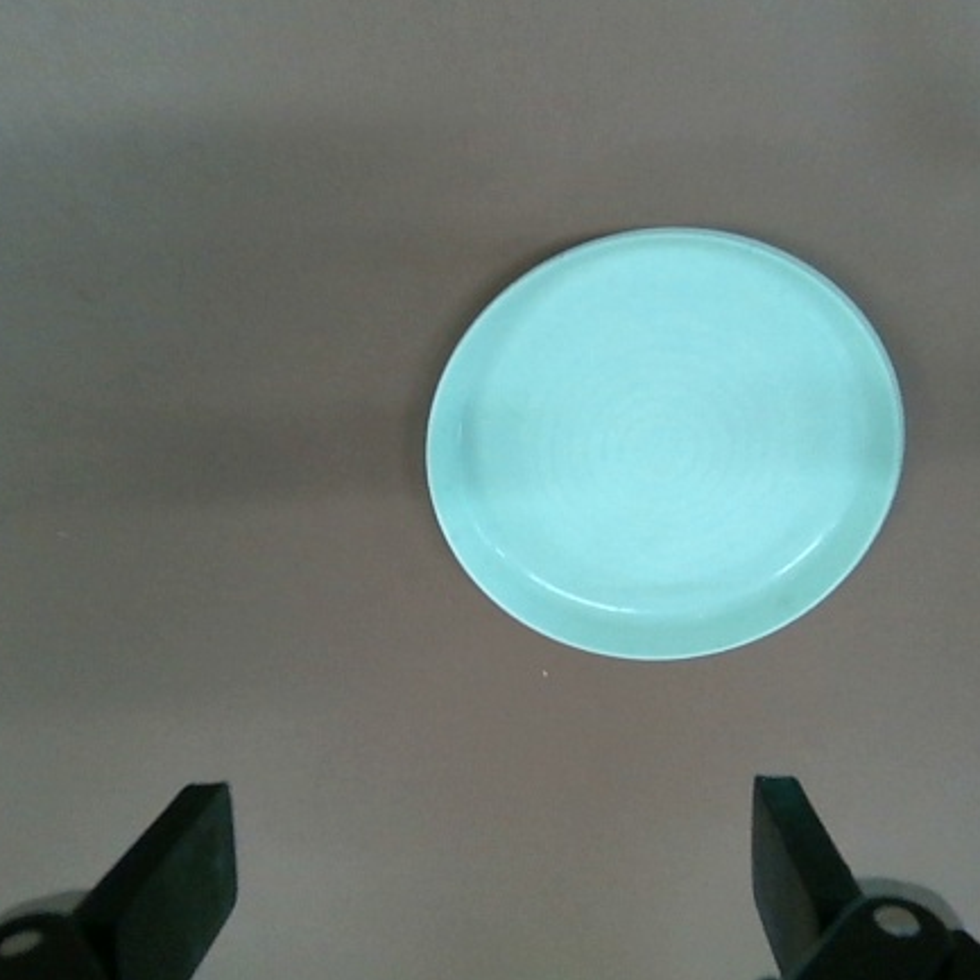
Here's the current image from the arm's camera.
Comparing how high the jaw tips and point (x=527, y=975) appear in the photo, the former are higher.
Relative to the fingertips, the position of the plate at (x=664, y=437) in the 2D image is higher.
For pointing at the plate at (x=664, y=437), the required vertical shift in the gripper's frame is up.
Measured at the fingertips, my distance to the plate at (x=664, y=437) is 20.8 centimeters.
